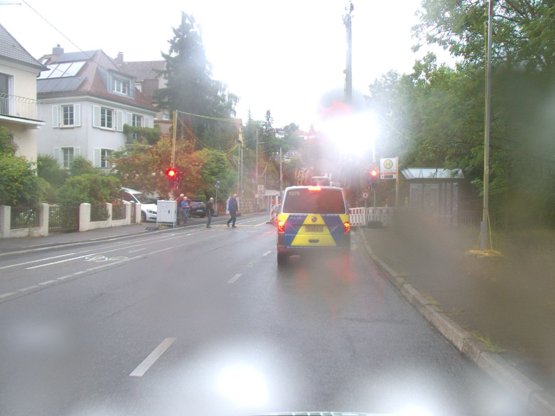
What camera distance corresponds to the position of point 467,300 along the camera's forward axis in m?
8.00

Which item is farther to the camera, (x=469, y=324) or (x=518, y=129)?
(x=518, y=129)

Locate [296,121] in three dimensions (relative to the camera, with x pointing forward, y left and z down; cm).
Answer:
(2976, -99, -439)

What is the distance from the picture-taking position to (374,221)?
28.8m

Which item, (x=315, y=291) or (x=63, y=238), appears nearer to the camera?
(x=315, y=291)

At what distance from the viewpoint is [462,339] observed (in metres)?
6.13

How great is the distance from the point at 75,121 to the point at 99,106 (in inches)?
78.5

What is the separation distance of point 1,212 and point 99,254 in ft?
20.0

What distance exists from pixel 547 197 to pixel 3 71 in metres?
26.7

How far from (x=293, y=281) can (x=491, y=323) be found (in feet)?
16.4

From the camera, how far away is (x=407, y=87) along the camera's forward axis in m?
39.1

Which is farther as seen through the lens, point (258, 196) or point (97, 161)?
point (258, 196)

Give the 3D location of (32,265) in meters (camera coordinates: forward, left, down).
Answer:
(12.15, 5.25, 1.17)

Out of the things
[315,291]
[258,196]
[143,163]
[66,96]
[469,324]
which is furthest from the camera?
[258,196]

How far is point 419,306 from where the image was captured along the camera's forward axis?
8222mm

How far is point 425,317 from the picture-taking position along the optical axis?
7.64 m

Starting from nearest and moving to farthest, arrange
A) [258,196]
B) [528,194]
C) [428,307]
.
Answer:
[428,307] < [528,194] < [258,196]

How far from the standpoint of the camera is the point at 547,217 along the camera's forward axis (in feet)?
70.4

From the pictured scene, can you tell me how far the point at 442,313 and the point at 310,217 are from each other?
6.73m

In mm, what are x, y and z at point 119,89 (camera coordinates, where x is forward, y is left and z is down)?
(48242, 13533, -9645)

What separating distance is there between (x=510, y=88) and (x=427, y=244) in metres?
5.53

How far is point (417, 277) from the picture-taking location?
10417mm

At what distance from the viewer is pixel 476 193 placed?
28964mm
